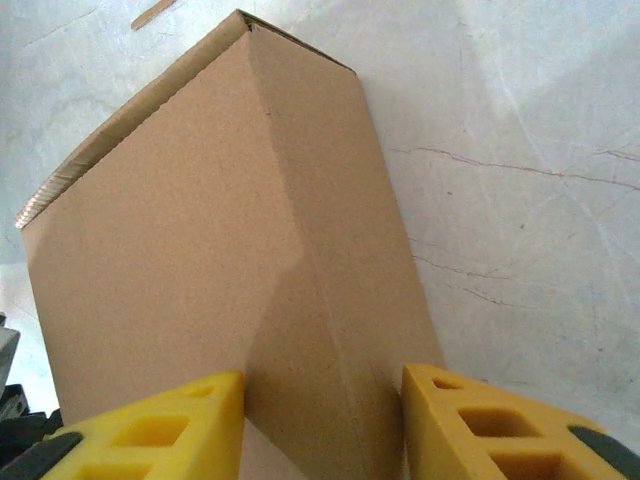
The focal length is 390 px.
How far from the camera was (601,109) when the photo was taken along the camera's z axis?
0.091m

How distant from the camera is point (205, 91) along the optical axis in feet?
0.288

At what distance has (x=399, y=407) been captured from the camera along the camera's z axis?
0.088 m

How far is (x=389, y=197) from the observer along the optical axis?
0.118 metres

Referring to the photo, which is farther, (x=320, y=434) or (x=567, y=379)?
(x=567, y=379)

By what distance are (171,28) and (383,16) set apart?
10.8cm

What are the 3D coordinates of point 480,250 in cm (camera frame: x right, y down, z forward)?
(4.6, 0.3, 11.0)

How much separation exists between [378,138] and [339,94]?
22 mm

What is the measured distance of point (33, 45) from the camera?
260 millimetres

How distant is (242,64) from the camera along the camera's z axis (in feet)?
0.267

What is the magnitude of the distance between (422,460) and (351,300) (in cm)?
3.3

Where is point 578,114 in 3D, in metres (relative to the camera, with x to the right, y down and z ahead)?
(0.063, -0.030, 0.093)

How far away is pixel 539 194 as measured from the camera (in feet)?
0.327

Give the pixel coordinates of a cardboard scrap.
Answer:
(151, 12)

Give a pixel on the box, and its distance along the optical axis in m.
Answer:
[180,251], 0.100 m

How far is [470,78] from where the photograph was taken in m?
0.107

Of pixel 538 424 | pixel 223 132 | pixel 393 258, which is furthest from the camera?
pixel 393 258

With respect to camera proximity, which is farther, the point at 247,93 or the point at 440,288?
the point at 440,288

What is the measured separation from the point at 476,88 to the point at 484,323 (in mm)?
65
